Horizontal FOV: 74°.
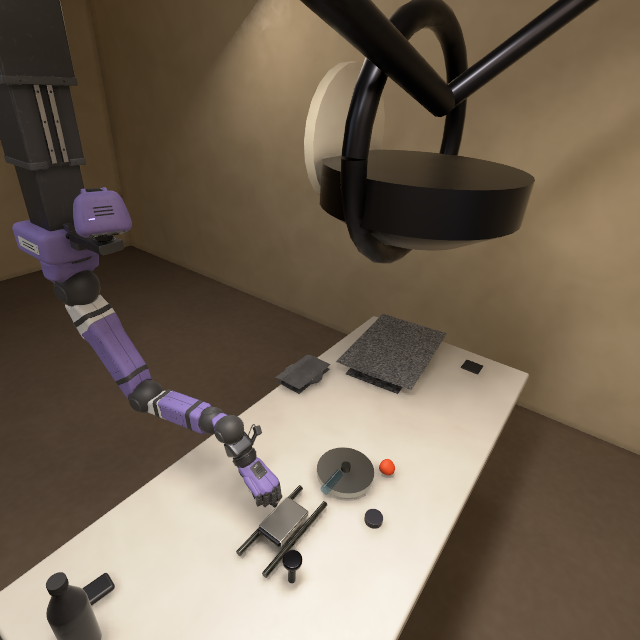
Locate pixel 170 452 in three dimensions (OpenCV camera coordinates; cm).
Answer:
(-84.7, 75.1, 241.8)

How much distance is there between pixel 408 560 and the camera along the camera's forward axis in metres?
1.124

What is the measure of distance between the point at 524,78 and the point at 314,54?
4.518 feet

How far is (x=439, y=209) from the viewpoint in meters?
1.075

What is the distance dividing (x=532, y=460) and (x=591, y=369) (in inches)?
25.94

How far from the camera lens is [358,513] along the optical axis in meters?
1.238

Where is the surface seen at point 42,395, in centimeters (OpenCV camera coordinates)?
(-180.1, 49.0, 277.0)

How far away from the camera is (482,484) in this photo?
92.21 inches

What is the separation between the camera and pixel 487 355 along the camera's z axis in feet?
9.660

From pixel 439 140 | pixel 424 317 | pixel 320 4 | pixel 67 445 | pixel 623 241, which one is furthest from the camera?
pixel 424 317

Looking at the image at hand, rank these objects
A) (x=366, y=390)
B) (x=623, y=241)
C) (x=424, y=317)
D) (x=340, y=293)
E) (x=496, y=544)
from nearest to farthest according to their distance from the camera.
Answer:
(x=366, y=390) → (x=496, y=544) → (x=623, y=241) → (x=424, y=317) → (x=340, y=293)

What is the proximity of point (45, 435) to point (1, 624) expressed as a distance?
1.768m

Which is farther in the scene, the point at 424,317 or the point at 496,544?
the point at 424,317

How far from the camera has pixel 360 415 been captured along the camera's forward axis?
1.599 m

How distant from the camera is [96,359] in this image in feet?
10.295

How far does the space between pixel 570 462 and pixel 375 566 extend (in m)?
1.951

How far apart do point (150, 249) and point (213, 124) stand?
187.9 centimetres

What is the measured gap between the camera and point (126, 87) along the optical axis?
412.2 cm

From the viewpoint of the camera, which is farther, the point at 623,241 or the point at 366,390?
the point at 623,241

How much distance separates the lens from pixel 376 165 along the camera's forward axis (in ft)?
4.221

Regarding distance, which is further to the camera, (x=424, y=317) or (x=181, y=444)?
(x=424, y=317)

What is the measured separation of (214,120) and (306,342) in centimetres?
203.4

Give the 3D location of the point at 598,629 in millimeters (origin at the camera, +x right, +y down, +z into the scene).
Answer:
(1135, 1262, 1740)
